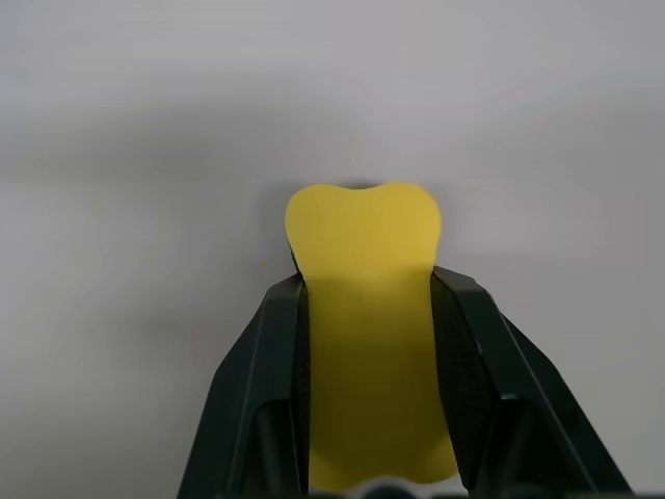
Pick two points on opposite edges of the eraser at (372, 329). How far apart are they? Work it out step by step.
Real span ≈ 6.2 cm
Opposite edges: (360, 190), (386, 477)
Span in pixels = √((386 - 360)² + (477 - 190)²) = 288 px
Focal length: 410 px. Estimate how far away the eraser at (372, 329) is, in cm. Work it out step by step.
Distance from the camera = focal length × real span / span in pixels = 410 × 6.2 / 288 = 8.8 cm
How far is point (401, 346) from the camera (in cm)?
8.7
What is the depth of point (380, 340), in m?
0.087
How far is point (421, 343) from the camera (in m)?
0.087
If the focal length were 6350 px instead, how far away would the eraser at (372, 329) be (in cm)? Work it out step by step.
Distance from the camera = focal length × real span / span in pixels = 6350 × 6.2 / 288 = 136.7 cm
